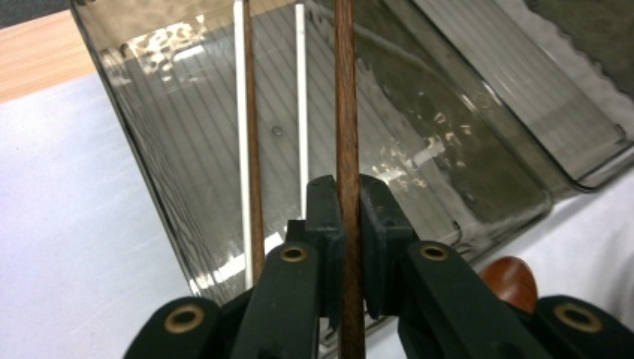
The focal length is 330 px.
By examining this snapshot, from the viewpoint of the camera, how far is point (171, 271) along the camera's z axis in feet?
0.635

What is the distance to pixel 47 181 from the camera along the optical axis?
20.9 centimetres

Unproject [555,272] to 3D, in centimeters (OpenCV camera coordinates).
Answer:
(15.6, 6.1, 21.1)

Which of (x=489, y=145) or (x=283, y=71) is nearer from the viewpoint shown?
(x=489, y=145)

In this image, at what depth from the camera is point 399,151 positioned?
23.3 centimetres

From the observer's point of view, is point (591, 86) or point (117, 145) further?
point (591, 86)

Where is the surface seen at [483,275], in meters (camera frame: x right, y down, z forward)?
(0.099, 0.057, 0.192)

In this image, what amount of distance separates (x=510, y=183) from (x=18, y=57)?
37.2 centimetres

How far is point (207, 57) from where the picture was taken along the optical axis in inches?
9.88

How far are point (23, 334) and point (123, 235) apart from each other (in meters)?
0.068

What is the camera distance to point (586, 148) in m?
0.245

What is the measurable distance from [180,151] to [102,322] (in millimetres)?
110

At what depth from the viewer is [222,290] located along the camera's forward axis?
19.0 cm

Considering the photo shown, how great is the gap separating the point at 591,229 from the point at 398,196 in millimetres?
138

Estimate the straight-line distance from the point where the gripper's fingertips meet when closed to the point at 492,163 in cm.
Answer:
9.8

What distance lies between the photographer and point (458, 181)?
8.82 inches

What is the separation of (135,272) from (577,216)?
295mm

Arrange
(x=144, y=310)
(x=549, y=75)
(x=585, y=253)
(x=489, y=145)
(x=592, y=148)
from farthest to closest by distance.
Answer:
1. (x=549, y=75)
2. (x=592, y=148)
3. (x=585, y=253)
4. (x=144, y=310)
5. (x=489, y=145)

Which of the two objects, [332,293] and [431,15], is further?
[431,15]

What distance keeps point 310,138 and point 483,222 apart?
0.432ft

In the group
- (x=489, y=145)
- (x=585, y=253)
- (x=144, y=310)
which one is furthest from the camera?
(x=585, y=253)

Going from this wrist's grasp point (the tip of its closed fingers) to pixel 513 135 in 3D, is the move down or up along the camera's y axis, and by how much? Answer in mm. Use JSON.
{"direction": "up", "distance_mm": 30}

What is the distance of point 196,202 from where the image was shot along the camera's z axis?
20.8 cm

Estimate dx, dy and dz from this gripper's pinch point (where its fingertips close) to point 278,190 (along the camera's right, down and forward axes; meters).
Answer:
(-0.035, 0.000, 0.102)

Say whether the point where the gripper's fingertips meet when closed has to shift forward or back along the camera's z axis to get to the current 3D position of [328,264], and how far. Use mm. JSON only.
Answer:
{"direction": "back", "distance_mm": 35}

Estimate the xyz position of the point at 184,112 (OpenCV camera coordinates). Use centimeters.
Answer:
(-9.4, -4.8, 23.1)

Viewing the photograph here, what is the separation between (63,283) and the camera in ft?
0.613
